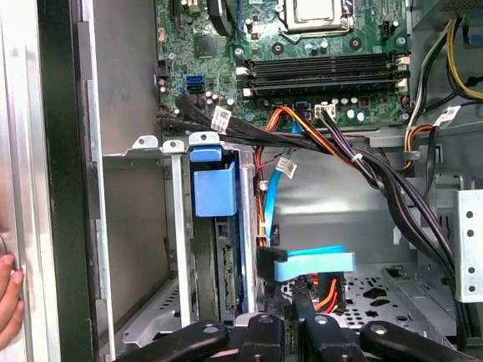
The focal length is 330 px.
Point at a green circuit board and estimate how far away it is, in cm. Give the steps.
Pixel: (195, 51)
Opposite edges: (158, 45), (406, 45)
Apparent size = 406 − 158 = 248 px
True size ≈ 24.1 cm
Depth = focal length × true size / apparent size = 330 × 24.1 / 248 = 32.1 cm
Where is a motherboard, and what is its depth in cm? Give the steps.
Pixel: (256, 38)
Opposite edges: (158, 46), (407, 46)
Apparent size = 407 − 158 = 249 px
True size ≈ 24.2 cm
Depth = focal length × true size / apparent size = 330 × 24.2 / 249 = 32.1 cm
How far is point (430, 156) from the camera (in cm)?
25.2
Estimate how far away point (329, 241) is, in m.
0.339
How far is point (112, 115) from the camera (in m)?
0.230
